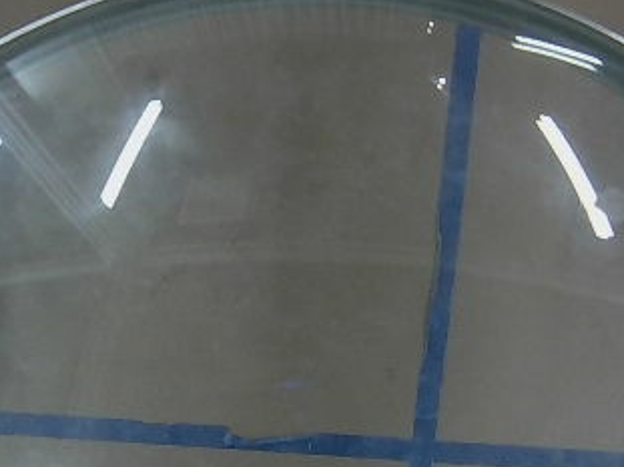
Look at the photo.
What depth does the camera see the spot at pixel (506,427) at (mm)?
393 mm
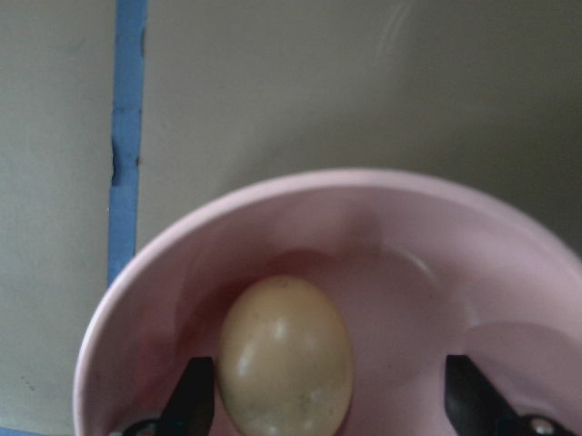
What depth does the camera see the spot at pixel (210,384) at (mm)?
139 mm
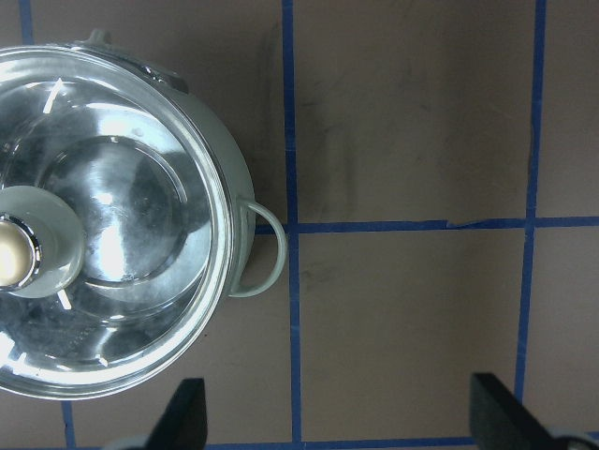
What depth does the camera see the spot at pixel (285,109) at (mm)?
413 mm
